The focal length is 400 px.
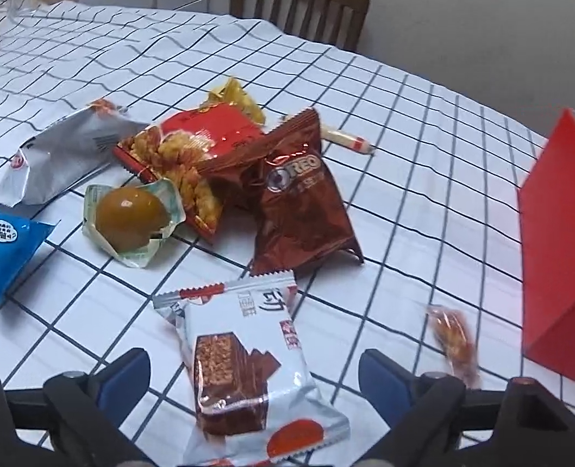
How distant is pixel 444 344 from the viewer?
22.6 cm

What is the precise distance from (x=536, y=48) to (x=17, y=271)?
4.271ft

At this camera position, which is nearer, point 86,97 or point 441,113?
point 86,97

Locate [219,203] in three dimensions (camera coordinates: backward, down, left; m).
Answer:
(-0.238, -0.018, 0.040)

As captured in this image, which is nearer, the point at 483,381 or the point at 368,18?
the point at 483,381

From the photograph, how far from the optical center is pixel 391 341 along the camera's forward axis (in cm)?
22.7

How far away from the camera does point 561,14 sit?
33.08 inches

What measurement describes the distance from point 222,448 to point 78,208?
196 mm

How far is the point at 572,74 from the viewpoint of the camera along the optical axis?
93.6 centimetres

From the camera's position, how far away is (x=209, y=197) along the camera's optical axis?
0.233 m

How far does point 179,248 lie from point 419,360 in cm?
16.3

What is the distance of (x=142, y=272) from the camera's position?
23.2cm

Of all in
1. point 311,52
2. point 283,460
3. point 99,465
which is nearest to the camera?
point 99,465

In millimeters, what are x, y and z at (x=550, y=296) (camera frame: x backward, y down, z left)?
(-226, 39, -176)

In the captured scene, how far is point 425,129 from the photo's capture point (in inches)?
16.64

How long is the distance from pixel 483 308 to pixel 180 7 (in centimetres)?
114.8

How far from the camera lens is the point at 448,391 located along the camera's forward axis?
0.084 m

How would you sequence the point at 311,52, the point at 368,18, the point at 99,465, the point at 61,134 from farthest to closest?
1. the point at 368,18
2. the point at 311,52
3. the point at 61,134
4. the point at 99,465

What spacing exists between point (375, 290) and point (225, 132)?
0.452ft

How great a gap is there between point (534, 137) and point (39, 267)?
59.6 cm

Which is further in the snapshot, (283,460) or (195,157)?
(195,157)

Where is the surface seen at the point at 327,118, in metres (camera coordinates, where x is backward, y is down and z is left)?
(-0.398, -0.117, -0.041)

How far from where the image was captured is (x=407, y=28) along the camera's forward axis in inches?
41.62
